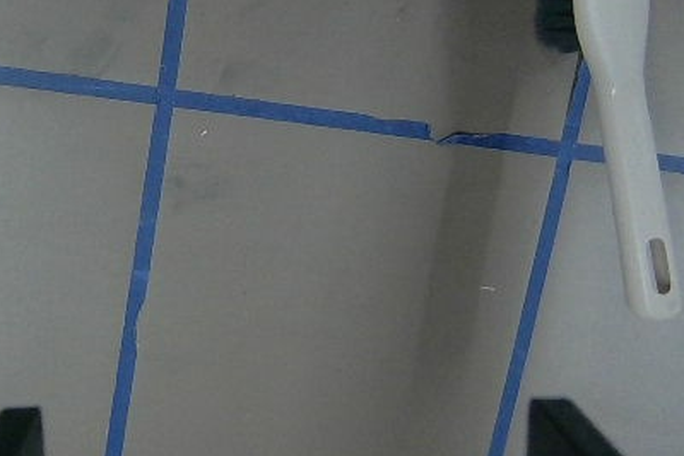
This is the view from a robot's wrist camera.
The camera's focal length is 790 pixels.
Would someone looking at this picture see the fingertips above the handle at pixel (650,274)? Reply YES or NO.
NO

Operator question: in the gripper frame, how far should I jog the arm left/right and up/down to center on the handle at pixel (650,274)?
19.9cm to the right, 3.3cm down

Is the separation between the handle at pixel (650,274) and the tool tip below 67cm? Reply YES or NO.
YES

